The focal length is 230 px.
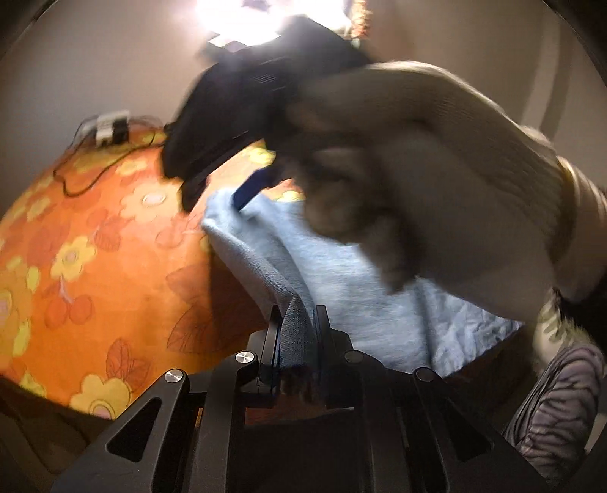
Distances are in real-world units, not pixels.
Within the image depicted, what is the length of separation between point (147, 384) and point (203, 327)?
64 millimetres

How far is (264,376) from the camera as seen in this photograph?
0.229 feet

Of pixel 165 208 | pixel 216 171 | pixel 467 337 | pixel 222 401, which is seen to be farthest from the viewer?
pixel 216 171

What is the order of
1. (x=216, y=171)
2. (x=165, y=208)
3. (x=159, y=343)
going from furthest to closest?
(x=216, y=171), (x=165, y=208), (x=159, y=343)

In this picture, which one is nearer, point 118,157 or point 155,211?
point 155,211

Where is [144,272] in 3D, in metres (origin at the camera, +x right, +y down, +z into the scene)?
(-0.140, 0.019, 0.177)

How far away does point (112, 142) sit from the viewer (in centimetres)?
35.7

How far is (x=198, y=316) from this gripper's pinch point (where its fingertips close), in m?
0.086

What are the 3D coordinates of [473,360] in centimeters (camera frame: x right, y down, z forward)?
(16.7, 10.6, 16.2)

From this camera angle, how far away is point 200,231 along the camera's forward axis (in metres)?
0.232

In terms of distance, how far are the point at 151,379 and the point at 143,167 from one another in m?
0.338

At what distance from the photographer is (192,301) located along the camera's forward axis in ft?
0.563

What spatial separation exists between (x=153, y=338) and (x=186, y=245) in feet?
0.335

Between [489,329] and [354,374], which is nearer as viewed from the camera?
[354,374]

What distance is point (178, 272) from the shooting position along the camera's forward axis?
0.188 metres

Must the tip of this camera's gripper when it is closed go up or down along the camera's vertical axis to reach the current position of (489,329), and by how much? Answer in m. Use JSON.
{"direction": "down", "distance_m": 0.054}

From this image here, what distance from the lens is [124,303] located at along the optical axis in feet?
0.489

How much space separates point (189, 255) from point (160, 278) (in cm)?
3.8

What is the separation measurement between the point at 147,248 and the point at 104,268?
0.051 metres

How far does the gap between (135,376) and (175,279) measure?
0.092 meters

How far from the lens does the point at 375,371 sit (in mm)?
68

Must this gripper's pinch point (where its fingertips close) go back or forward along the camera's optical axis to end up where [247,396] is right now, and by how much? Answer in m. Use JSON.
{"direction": "back", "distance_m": 0.067}

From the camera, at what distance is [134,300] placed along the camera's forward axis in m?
0.155

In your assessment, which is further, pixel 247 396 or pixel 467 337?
pixel 467 337

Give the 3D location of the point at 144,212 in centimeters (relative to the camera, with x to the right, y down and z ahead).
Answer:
(-18.6, -4.6, 23.2)

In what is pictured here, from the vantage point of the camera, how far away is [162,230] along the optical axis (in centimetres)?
21.9

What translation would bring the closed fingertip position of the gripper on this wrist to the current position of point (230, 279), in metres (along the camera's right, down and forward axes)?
(-0.060, -0.010, 0.066)
